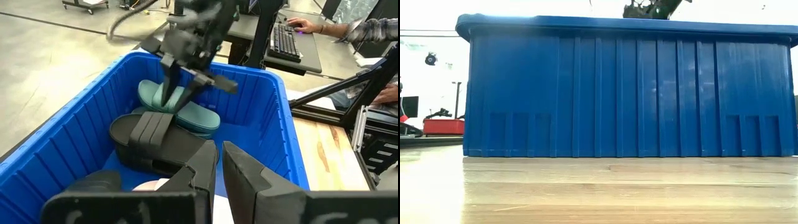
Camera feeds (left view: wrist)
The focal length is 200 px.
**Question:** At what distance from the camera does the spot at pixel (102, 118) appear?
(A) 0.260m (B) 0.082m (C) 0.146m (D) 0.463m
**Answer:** D

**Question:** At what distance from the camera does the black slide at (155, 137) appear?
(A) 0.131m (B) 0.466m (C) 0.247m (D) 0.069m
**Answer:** B

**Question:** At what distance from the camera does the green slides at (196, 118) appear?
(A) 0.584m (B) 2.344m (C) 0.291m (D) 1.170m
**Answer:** A

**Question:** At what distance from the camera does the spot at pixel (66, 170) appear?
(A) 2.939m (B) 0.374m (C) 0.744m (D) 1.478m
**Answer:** B

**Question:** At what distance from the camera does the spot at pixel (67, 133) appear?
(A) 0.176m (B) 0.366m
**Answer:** B

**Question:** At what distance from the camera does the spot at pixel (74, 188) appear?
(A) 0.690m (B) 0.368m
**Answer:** B

